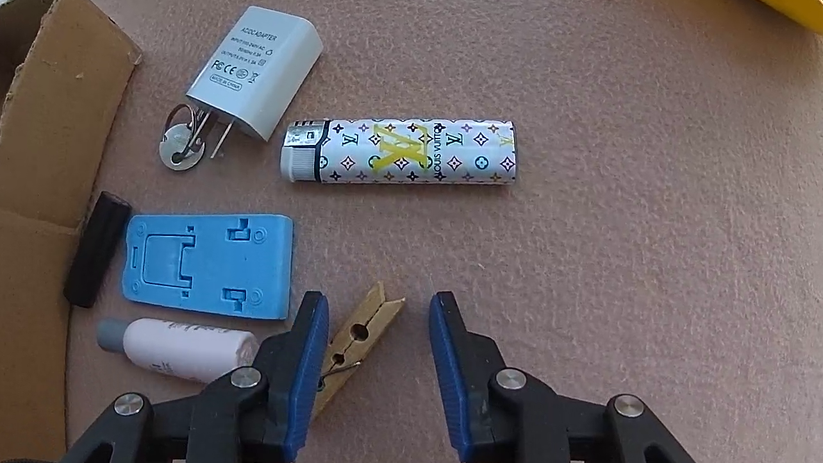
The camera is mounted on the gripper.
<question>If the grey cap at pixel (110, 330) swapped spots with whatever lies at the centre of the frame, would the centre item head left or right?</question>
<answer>Left</answer>
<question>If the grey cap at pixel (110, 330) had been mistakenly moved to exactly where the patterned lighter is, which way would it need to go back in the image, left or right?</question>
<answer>Left</answer>
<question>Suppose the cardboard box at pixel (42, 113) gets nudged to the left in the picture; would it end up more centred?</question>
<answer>No</answer>
